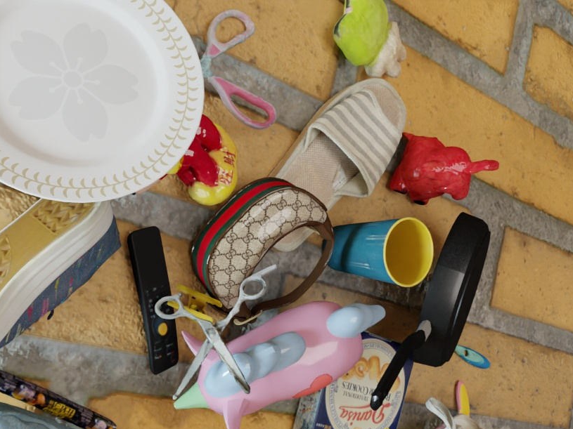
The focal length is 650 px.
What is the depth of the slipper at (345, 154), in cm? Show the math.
Edges: (393, 87), (273, 248)
Real size parallel to the image plane ≈ 24.1 cm
Apparent size = √((393 − 273)² + (248 − 87)²) = 201 px
Depth = focal length × real size ÷ apparent size = 650 × 24.1 ÷ 201 = 77.9 cm
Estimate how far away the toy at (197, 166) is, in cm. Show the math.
Edges: (229, 136), (190, 198)
Real size parallel to the image plane ≈ 7.6 cm
Apparent size = √((229 − 190)² + (198 − 136)²) = 73 px
Depth = focal length × real size ÷ apparent size = 650 × 7.6 ÷ 73 = 67.7 cm
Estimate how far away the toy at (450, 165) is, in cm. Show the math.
Edges: (403, 133), (497, 169)
Real size parallel to the image plane ≈ 13.0 cm
Apparent size = √((497 − 403)² + (169 − 133)²) = 101 px
Depth = focal length × real size ÷ apparent size = 650 × 13.0 ÷ 101 = 83.7 cm
